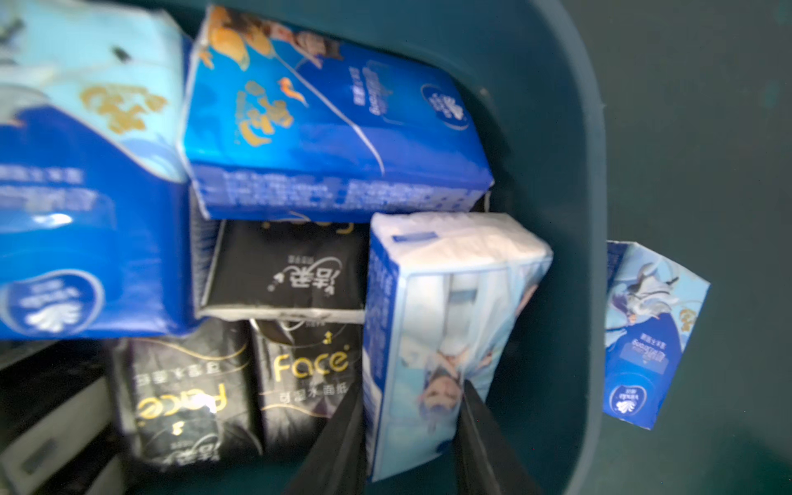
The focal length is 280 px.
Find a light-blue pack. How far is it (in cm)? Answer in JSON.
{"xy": [331, 131], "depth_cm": 7.3}
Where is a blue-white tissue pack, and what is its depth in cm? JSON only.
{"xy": [458, 269], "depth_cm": 7.1}
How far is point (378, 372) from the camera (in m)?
0.076
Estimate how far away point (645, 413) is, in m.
0.130
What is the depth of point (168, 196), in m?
0.067
